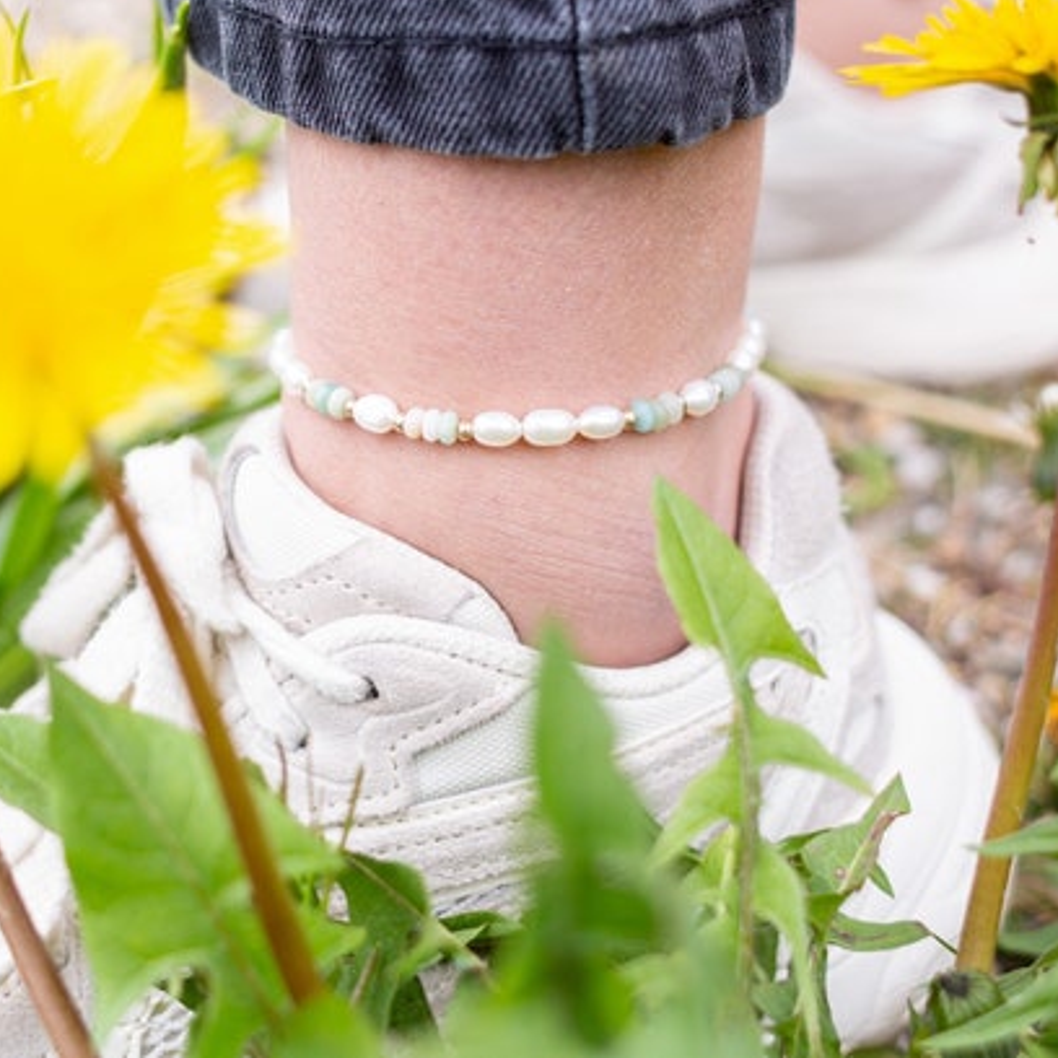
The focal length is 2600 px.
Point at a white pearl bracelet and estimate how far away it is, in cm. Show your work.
Pixel: (519, 423)
Edges: (286, 392), (748, 382)
Size in the image = sqrt((748 - 286)^2 + (392 - 382)^2) = 462 px
True size ≈ 6.4 cm
Distance from the camera = focal length * true size / size in the image = 2600 * 6.4 / 462 = 36.0 cm
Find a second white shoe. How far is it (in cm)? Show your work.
Pixel: (906, 237)
Edges: (768, 120), (1056, 361)
Size in the image = sqrt((1056 - 768)^2 + (361 - 120)^2) = 376 px
True size ≈ 8.4 cm
Distance from the camera = focal length * true size / size in the image = 2600 * 8.4 / 376 = 58.1 cm
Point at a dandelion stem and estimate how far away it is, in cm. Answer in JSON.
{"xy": [1046, 610], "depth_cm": 33.6}
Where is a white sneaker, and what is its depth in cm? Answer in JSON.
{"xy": [348, 753], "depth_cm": 35.9}
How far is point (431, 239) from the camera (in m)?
0.352
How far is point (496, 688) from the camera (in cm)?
35.1
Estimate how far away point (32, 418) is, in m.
0.242
